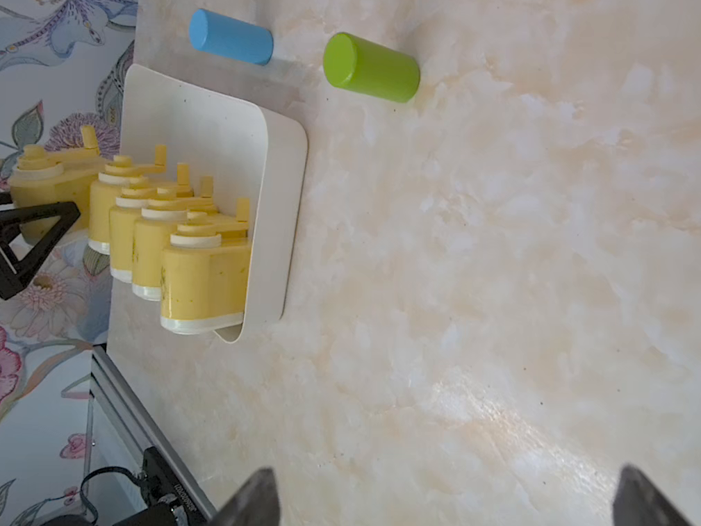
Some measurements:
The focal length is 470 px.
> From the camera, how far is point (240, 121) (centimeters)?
46
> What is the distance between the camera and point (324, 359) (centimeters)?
39
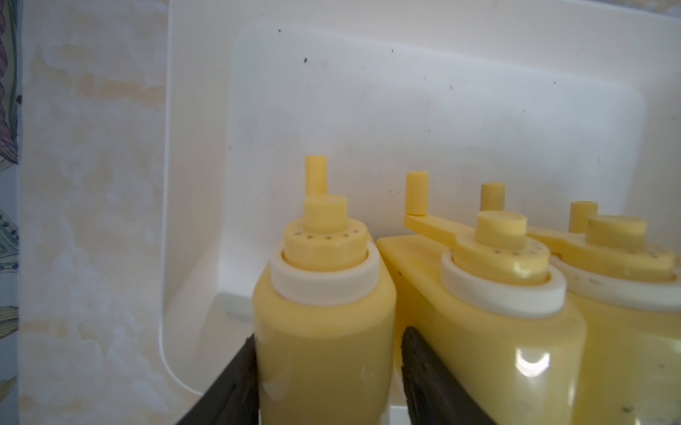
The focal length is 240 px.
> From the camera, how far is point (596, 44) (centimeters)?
12
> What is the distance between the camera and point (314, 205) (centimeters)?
7
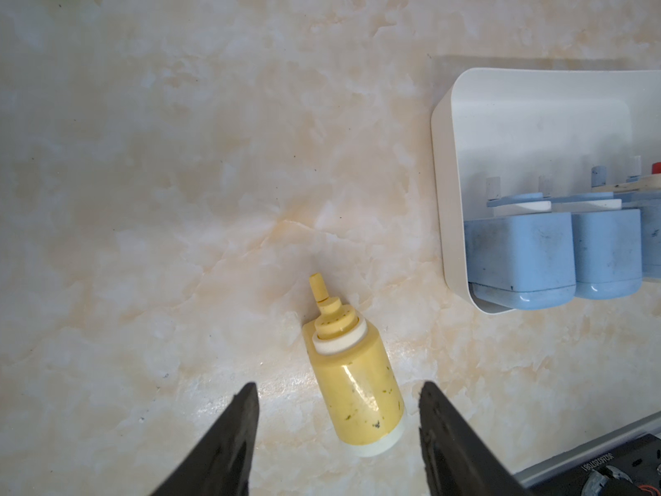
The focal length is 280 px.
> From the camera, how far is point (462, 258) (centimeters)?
22
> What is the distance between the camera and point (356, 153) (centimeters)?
24
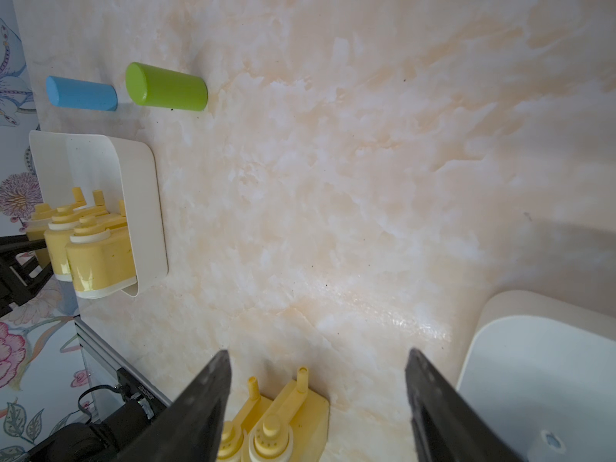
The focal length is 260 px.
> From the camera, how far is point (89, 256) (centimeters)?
29
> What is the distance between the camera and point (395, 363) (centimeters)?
21
